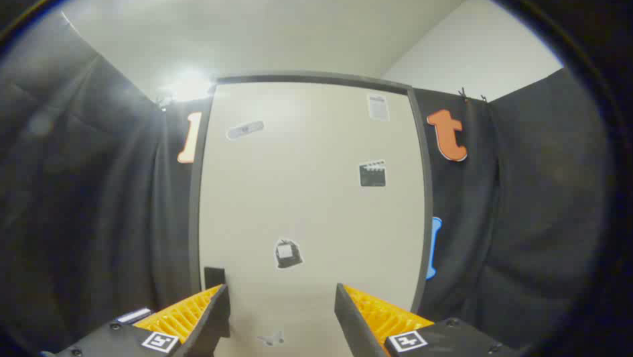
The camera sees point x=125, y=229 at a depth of 0.593 metres.
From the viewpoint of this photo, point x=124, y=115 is 0.598 metres away.
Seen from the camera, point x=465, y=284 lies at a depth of 0.608 metres.
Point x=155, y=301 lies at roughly 0.604 metres from the camera.
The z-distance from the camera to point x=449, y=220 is 0.666 metres.
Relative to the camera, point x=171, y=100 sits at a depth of 0.946 metres.
